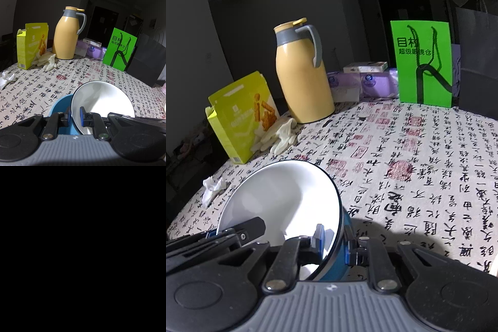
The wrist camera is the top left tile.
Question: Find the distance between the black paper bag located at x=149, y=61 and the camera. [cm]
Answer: Close to 56.2 cm.

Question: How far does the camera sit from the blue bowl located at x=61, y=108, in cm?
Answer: Around 20.3 cm.

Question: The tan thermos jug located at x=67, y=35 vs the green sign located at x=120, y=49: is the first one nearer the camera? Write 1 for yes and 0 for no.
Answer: 1

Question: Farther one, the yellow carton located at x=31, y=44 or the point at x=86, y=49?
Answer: I think the point at x=86, y=49.

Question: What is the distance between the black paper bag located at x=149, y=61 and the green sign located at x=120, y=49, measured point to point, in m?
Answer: Best guess: 0.243 m.

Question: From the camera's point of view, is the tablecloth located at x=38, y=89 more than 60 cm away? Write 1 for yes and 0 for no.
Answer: 0

